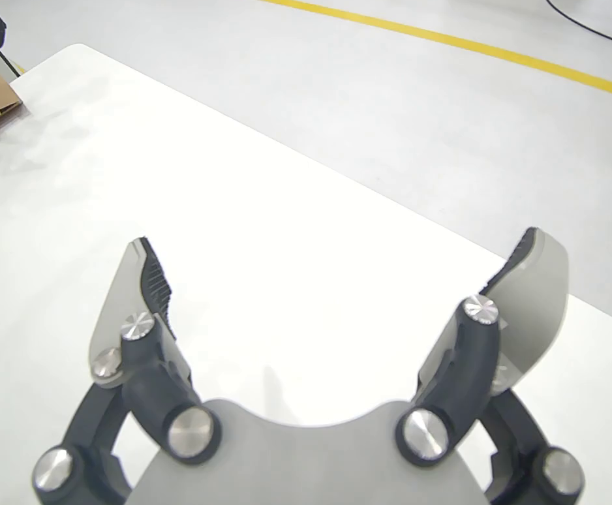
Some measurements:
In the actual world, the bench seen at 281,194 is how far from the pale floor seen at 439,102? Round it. 48 inches
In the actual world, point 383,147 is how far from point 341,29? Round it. 36 inches
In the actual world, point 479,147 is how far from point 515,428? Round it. 51 inches
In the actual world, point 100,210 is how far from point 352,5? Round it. 78 inches
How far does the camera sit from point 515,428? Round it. 3 inches
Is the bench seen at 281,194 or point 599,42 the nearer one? the bench seen at 281,194
